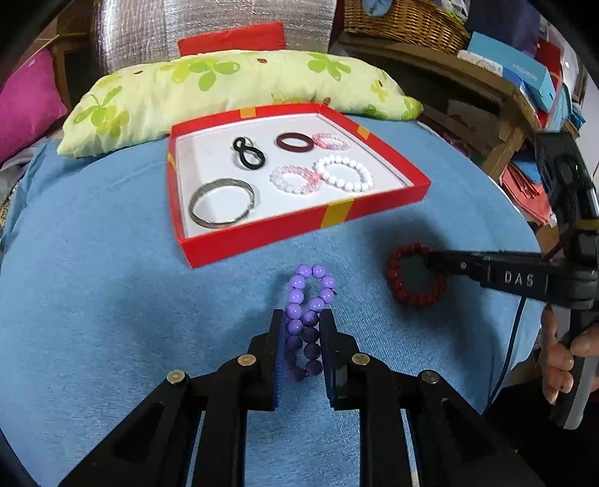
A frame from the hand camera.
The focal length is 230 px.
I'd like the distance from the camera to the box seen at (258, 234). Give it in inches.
6.7 in
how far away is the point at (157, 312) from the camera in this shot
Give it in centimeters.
14.0 cm
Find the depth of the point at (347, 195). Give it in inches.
9.0 in
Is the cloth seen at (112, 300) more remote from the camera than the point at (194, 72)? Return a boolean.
false
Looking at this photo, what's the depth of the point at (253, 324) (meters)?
0.146 m
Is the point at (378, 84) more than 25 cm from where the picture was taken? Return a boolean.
true
